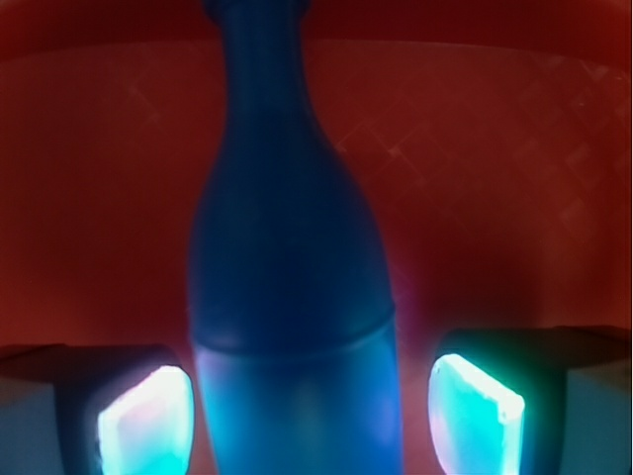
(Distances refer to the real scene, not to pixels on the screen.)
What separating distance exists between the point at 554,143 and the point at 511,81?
0.066 feet

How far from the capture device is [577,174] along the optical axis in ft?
0.270

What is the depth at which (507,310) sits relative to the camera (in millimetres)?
86

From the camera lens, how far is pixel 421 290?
0.083 metres

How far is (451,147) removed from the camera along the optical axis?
0.084 meters

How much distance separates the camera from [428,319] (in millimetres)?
83

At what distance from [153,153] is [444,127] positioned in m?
0.077

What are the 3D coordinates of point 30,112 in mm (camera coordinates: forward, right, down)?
(85, -76, -37)

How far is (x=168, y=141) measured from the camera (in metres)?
0.085

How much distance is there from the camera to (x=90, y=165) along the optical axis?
0.086m

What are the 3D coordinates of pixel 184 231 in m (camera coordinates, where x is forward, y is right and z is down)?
(0.088, -0.031, -0.003)

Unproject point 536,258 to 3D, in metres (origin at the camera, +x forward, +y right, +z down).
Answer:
(0.086, 0.065, 0.005)

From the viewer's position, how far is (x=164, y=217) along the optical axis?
88mm

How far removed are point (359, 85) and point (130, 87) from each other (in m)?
0.060

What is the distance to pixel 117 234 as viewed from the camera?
8.8 centimetres

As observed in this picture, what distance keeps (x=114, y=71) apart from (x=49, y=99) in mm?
21

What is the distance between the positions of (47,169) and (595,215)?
0.153 m

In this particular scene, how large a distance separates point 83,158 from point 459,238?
0.340ft
